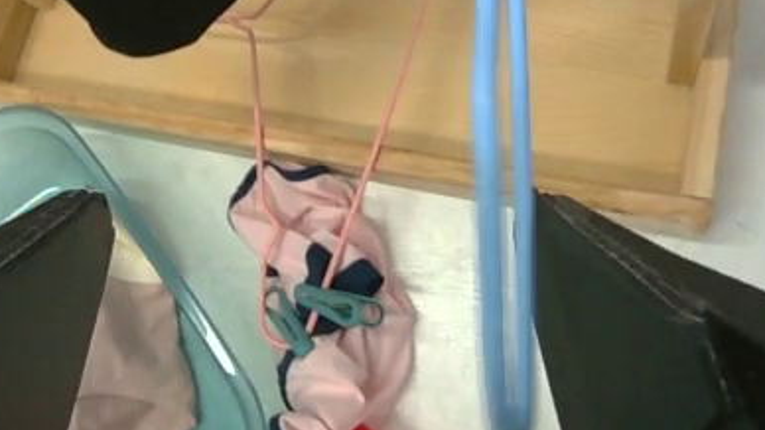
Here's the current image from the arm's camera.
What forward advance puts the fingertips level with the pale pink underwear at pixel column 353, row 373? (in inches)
About 3.6 inches.
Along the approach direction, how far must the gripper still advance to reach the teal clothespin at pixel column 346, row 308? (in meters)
About 0.126 meters.
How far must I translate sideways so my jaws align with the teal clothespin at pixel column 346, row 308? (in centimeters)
2.3 centimeters to the right.
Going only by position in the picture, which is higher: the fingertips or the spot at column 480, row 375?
The fingertips.
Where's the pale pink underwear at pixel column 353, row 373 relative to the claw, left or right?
Right.
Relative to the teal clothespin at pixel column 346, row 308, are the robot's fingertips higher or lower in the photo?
Higher.
